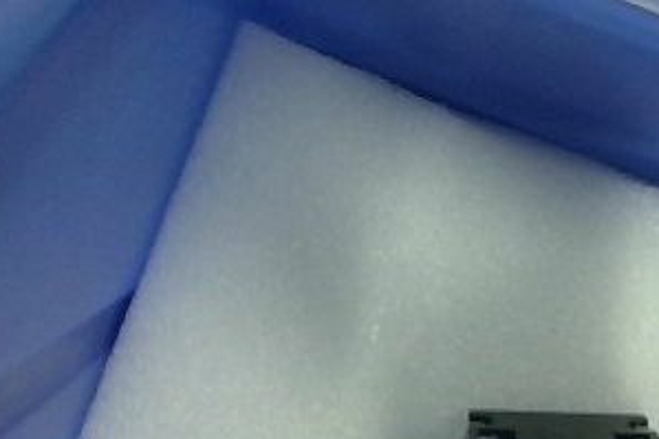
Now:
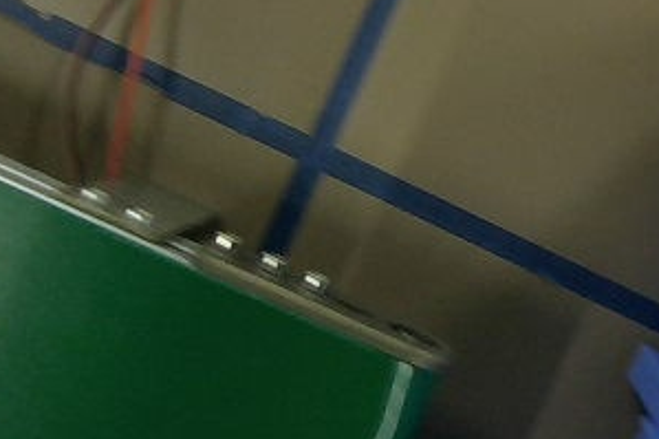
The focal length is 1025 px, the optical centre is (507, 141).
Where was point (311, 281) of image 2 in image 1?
out of view
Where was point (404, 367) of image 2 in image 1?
out of view
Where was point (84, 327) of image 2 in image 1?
out of view
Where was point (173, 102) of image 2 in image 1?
out of view
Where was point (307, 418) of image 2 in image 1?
out of view
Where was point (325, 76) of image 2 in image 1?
out of view
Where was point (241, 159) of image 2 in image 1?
out of view
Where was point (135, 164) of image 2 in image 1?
out of view
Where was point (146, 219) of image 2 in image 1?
out of view
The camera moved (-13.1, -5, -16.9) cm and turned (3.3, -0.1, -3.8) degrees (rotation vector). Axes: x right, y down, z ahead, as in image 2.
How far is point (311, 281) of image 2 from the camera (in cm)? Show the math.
In image 1: out of view, so can't triangulate
Depth ~ 33.1 cm
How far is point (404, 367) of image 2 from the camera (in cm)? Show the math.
In image 1: out of view, so can't triangulate
Depth ~ 30.4 cm
